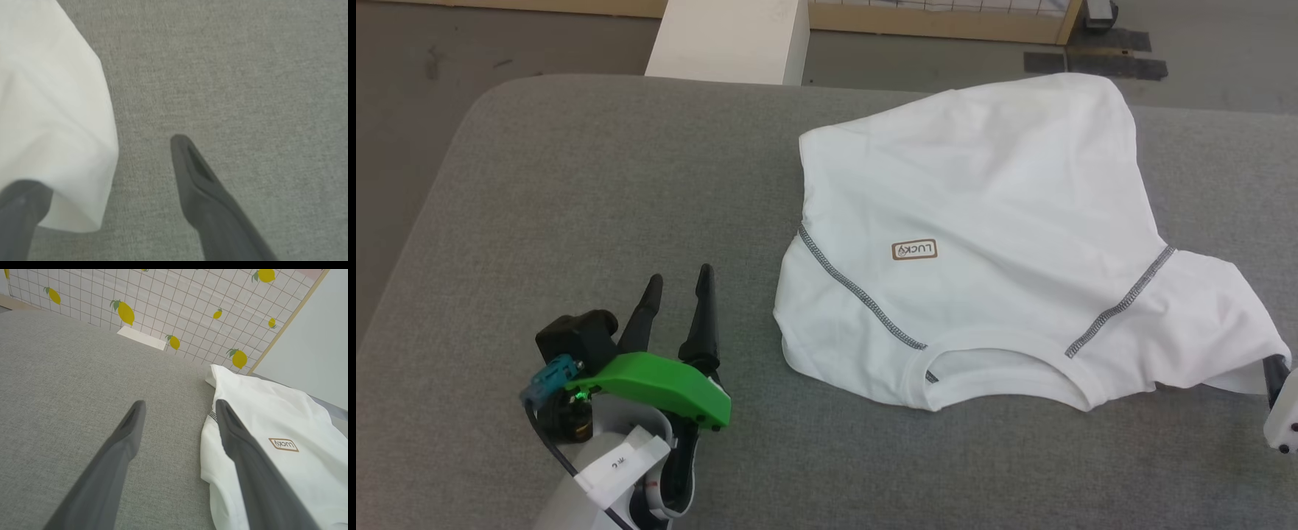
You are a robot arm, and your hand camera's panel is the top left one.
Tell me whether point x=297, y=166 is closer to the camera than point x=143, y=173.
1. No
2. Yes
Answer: 1
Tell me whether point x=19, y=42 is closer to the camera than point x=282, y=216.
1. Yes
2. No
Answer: 1
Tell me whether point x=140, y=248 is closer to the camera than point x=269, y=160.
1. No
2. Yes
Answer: 2
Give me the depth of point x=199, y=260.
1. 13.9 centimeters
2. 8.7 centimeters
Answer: 1
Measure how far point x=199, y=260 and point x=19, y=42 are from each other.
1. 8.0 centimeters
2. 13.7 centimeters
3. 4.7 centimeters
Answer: 2
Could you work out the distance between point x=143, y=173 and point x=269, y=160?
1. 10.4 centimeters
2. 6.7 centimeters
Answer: 2
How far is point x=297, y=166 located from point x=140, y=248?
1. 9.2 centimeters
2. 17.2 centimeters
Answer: 1
